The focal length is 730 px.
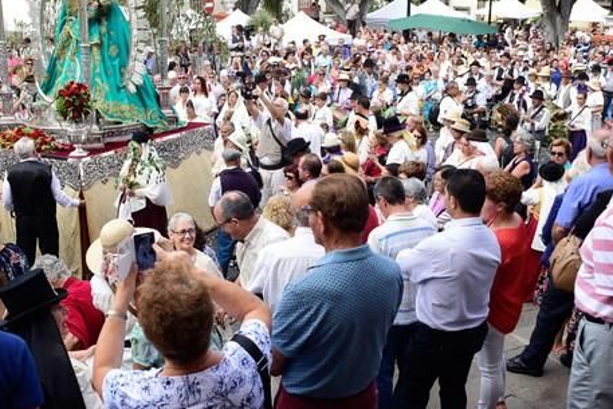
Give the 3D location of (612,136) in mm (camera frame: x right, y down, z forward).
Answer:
(1317, -296, 3153)

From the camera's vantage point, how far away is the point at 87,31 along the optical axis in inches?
340

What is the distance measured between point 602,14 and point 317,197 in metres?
31.0

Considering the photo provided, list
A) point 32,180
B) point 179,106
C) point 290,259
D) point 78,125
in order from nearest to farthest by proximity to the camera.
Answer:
point 290,259, point 32,180, point 78,125, point 179,106

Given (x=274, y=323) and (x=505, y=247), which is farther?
(x=505, y=247)

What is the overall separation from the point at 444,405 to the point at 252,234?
1479 mm

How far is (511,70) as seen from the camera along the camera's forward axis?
56.2 ft

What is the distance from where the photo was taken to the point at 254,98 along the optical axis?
9337 mm

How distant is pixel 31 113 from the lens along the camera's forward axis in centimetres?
917

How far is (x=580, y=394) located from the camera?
327 centimetres

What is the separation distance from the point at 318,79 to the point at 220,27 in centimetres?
1397

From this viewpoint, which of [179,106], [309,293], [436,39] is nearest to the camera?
[309,293]

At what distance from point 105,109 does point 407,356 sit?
589 cm

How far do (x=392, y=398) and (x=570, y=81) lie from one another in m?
9.10

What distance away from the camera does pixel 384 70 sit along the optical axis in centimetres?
1757

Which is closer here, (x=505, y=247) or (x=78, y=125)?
(x=505, y=247)

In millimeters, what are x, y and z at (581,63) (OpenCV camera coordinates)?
(7060, -3621, 18709)

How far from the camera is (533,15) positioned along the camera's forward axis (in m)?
30.0

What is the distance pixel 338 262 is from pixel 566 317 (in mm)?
2810

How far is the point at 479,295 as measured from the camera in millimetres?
3723

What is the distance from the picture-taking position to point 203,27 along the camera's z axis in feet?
70.2

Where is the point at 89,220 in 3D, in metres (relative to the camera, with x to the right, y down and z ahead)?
(-2.28, 0.17, 7.60)

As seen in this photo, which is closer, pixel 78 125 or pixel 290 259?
pixel 290 259
